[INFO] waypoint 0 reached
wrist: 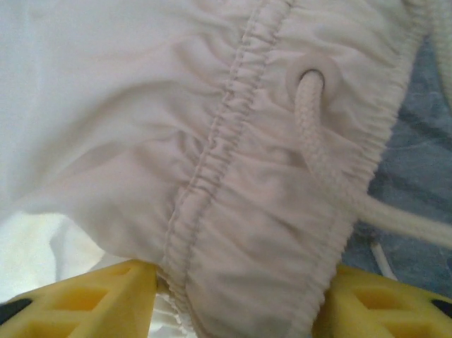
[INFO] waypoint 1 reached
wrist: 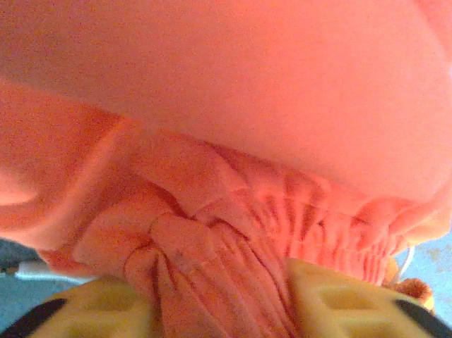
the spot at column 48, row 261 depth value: 8.3 cm
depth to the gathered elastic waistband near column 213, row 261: 6.8 cm
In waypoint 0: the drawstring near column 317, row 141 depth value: 6.9 cm
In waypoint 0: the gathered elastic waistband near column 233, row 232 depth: 7.5 cm
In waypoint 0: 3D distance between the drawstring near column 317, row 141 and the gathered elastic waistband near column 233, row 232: 3.3 cm
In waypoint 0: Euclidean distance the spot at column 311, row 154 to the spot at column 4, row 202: 14.9 cm
